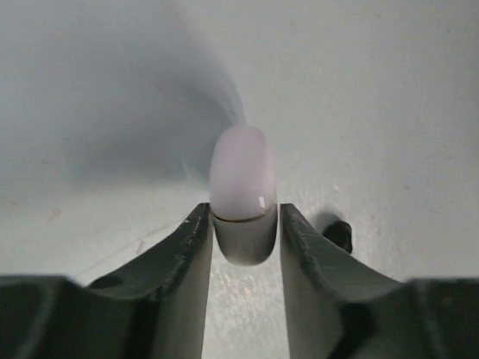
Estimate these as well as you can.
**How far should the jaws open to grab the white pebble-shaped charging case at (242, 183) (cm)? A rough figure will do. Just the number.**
2

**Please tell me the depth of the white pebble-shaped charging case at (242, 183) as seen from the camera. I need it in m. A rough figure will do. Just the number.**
0.13

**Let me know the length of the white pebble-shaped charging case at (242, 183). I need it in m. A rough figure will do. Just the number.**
0.05

